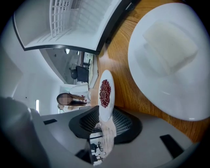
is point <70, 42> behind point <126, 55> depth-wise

Yep.

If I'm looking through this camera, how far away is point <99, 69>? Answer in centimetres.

Approximately 26.8cm.

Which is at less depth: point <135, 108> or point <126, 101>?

Point <135, 108>.

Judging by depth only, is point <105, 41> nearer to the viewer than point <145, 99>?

Nope.

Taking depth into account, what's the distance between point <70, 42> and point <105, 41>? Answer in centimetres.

Approximately 14.8cm.

